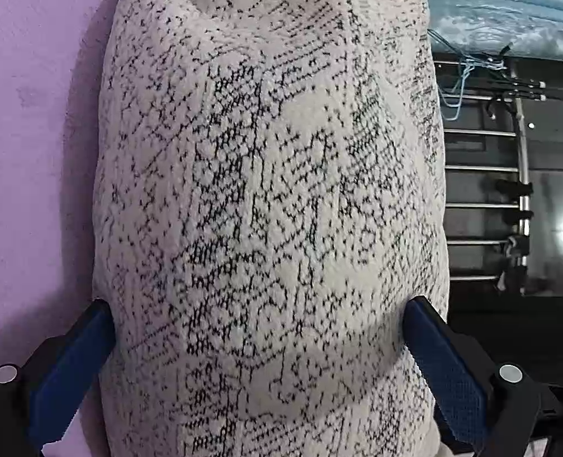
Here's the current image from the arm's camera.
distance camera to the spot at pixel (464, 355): 3 inches
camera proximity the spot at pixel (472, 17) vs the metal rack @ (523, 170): the spot at pixel (472, 17)
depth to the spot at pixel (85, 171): 4 inches
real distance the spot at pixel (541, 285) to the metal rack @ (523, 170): 19 inches
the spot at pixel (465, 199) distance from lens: 46 inches
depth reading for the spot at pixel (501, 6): 31 inches
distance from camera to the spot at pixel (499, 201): 44 inches
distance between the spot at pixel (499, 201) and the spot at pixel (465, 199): 6 inches
